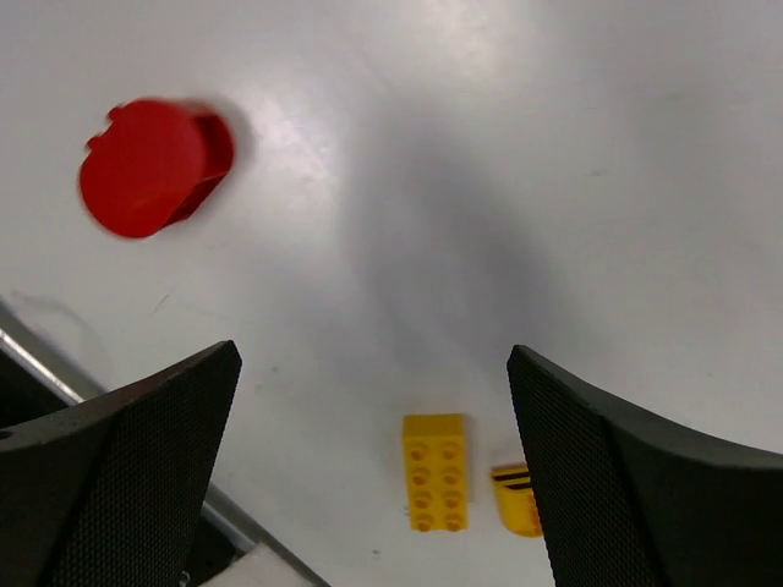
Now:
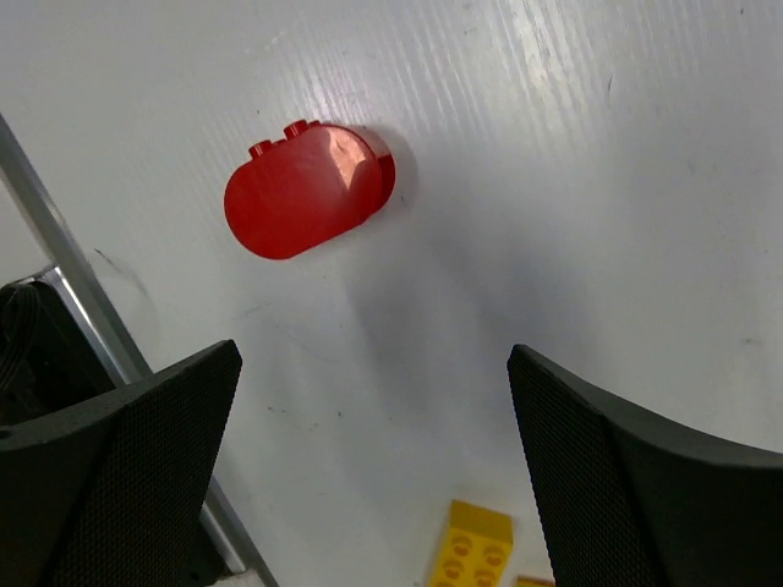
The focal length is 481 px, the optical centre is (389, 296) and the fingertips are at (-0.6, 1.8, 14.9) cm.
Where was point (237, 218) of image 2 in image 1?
[100, 210]
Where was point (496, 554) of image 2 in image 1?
[449, 448]
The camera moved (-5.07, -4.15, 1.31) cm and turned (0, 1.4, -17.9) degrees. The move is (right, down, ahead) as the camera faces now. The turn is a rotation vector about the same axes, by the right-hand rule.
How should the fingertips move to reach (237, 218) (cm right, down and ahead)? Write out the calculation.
Same point in image 1: (100, 210)
Lens distortion: small
Without the rotation = (100, 210) rotated by (0, -1.4, 17.9) degrees = (125, 121)
Shift in x = 125 - 237 = -112 px
Pixels from centre = 125 - 389 = -264 px
Depth = (focal length · move right - pixels from centre · move ahead) / shift = (481 · (-5.07) - (-264) · 1.31) / (-112) = (-2438.67 - (-345.84)) / (-112) = -2092.83 / (-112) = 18.7 cm
Right of the camera = (x - centre x) · depth / focal length = (237 - 389) · 18.7 / 481 = -5.9 cm
Down from the camera = (y - centre y) · depth / focal length = (218 - 296) · 18.7 / 481 = -3.0 cm
Offset = (right, down, depth) - fingertips = (-5.9, -3.0, 18.7) - (-0.6, 1.8, 14.9) = (-5.3, -4.8, 3.8) cm
Between the fingers? no
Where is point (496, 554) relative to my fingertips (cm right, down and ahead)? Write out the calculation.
Same point in image 1: (449, 448)
Lens distortion: small
Without the rotation = (449, 448) rotated by (0, -1.4, 17.9) degrees = (388, 457)
Shift in x = 388 - 496 = -108 px
Pixels from centre = 388 - 389 = -1 px
Depth = (focal length · move right - pixels from centre · move ahead) / shift = (481 · (-5.07) - (-1) · 1.31) / (-108) = (-2438.67 - (-1.31)) / (-108) = -2437.36 / (-108) = 22.6 cm
Right of the camera ≈ 5.1 cm
Down from the camera ≈ 12.3 cm
Offset = (right, down, depth) - fingertips = (5.1, 12.3, 22.6) - (-0.6, 1.8, 14.9) = (5.7, 10.5, 7.7) cm
Between the fingers? no
